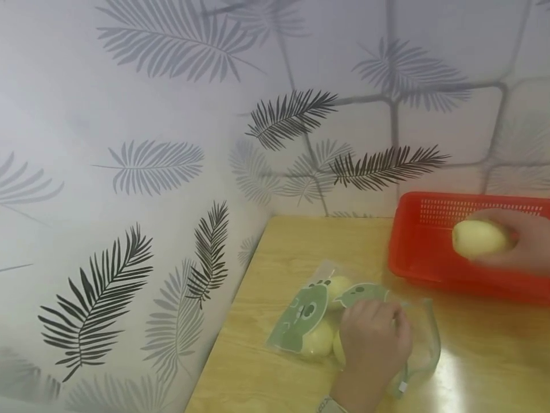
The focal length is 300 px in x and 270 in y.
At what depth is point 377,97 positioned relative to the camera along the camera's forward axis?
0.55 metres

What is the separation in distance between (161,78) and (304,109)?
0.866ft

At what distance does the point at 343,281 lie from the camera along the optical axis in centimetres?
63.5

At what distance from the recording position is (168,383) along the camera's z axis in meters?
0.58

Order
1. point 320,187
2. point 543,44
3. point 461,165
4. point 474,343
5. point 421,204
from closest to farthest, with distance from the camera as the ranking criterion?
1. point 543,44
2. point 474,343
3. point 461,165
4. point 421,204
5. point 320,187

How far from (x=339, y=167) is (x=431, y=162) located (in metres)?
0.21

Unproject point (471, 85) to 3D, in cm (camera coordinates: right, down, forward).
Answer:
(34.4, -23.6, 48.3)

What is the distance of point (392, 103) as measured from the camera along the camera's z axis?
0.55m

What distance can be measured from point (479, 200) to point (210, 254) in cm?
63.2

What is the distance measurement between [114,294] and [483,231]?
1.819ft

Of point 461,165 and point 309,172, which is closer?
point 461,165

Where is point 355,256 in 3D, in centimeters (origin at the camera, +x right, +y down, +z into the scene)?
(20.8, 14.1, 73.9)

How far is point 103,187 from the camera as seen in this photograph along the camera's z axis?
453 millimetres

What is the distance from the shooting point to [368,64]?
1.666 feet

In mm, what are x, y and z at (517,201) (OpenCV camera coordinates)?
(552, -12, 614)

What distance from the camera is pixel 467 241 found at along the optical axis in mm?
418

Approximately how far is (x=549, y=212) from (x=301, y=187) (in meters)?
0.57

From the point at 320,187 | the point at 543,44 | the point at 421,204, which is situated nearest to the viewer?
the point at 543,44

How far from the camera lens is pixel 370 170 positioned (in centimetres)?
69.3

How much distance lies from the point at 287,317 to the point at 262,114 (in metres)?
0.50

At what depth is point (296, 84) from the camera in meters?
0.58

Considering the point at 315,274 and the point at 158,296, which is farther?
the point at 315,274

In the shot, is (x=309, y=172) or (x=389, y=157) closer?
(x=389, y=157)
